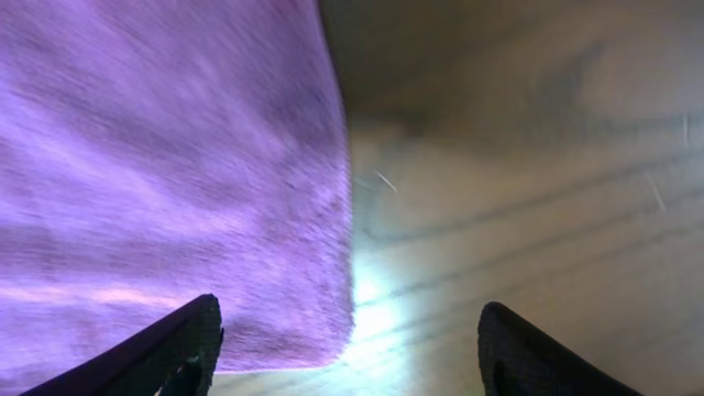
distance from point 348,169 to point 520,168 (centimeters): 7.2
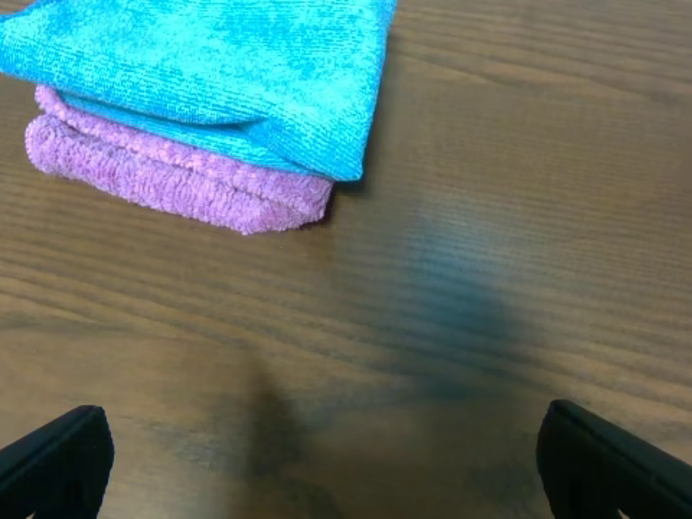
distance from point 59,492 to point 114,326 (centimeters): 12.5
